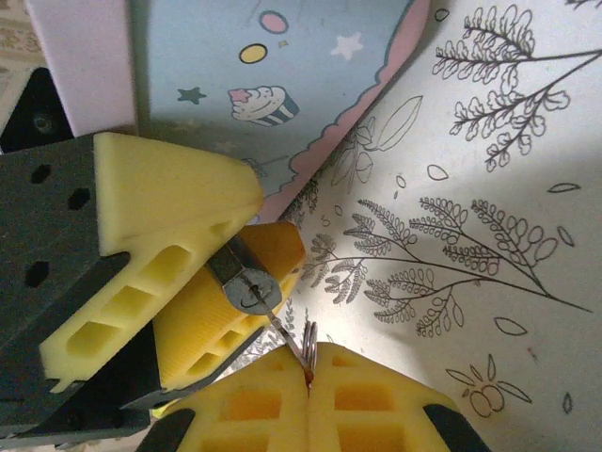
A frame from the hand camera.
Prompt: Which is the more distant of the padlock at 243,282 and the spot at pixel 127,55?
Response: The padlock at 243,282.

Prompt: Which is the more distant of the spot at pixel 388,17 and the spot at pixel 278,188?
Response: The spot at pixel 278,188.

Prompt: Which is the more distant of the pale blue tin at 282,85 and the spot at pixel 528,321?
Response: The pale blue tin at 282,85.

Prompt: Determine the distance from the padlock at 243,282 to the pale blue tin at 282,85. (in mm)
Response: 51mm.

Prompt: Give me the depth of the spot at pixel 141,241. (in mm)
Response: 74mm.

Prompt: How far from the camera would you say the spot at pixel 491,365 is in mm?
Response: 73mm.

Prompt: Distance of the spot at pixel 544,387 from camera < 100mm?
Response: Yes.

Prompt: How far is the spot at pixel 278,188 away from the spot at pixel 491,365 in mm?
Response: 90mm.

